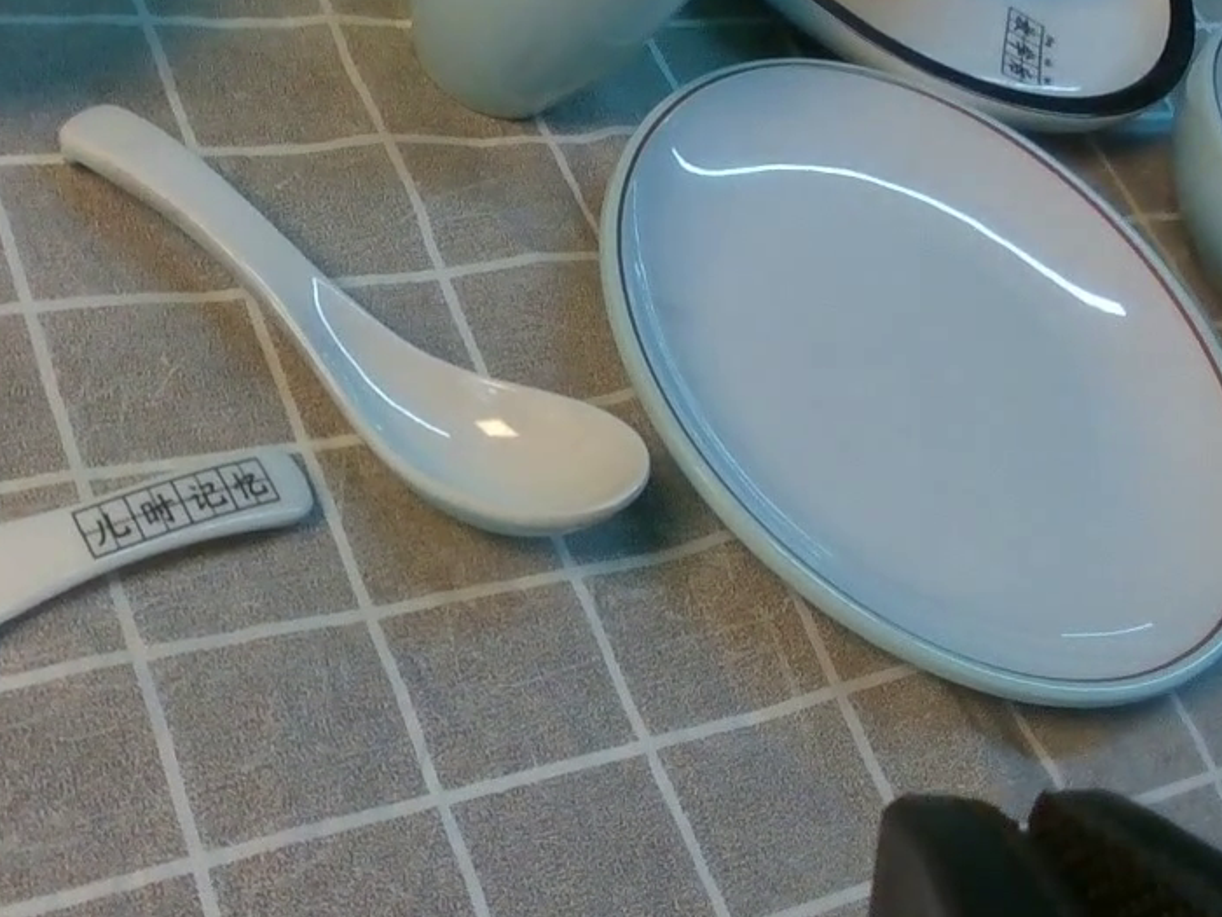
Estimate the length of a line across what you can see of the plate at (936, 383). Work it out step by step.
Actual span ≈ 18.1 cm
Edge pixels: (658, 106), (1212, 661)
Span in the image = √((1212 - 658)² + (661 - 106)²) = 784 px
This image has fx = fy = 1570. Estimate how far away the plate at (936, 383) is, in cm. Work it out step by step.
Distance = focal length × actual span / span in the image = 1570 × 18.1 / 784 = 36.2 cm
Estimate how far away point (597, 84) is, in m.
0.417
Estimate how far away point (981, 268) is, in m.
0.422
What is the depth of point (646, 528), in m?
0.345
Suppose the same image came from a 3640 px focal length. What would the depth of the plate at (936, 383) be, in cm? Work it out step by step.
Distance = focal length × actual span / span in the image = 3640 × 18.1 / 784 = 84.0 cm
